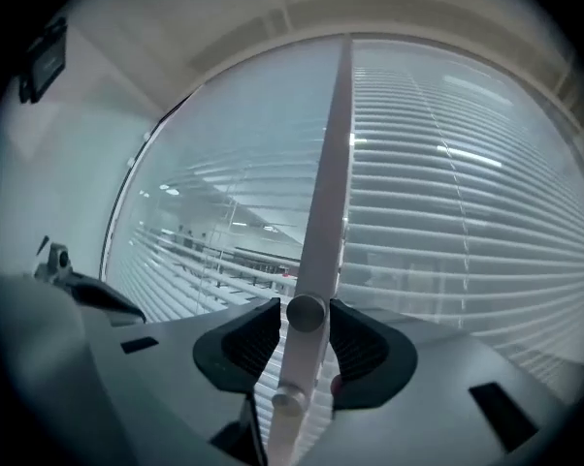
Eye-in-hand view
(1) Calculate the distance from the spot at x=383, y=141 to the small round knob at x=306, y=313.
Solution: I'd say 0.220 meters.
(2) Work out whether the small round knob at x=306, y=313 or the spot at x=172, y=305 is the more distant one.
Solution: Farther: the spot at x=172, y=305
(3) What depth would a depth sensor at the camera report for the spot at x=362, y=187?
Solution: It's 0.148 meters away.
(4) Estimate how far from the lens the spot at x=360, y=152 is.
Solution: Its depth is about 0.158 meters.
